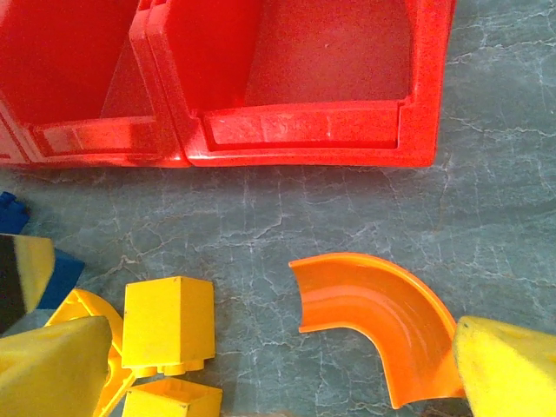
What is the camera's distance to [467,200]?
15.8cm

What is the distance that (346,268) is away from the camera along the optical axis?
0.15 m

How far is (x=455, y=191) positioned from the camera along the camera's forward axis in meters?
0.16

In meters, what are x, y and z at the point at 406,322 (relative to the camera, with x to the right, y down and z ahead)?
(0.051, 0.048, 0.138)

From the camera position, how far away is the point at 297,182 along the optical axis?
0.19 metres

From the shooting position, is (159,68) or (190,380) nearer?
(159,68)

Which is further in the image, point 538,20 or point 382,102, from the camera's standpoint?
point 538,20

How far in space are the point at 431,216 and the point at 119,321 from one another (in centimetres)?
17.5

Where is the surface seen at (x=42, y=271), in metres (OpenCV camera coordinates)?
(-0.114, 0.031, 0.161)

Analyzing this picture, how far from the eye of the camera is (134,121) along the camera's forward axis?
0.594ft

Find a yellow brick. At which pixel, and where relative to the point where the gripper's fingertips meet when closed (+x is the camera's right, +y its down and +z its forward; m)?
(169, 326), offset (-0.051, 0.019, 0.060)

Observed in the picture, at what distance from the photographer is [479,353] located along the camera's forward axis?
82 millimetres

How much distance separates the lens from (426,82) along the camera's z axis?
0.12 m

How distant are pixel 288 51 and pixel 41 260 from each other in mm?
182

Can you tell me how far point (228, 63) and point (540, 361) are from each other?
0.622 feet

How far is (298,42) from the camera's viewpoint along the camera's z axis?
217 mm

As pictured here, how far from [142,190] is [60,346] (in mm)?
163

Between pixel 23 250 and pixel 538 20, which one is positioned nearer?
pixel 23 250
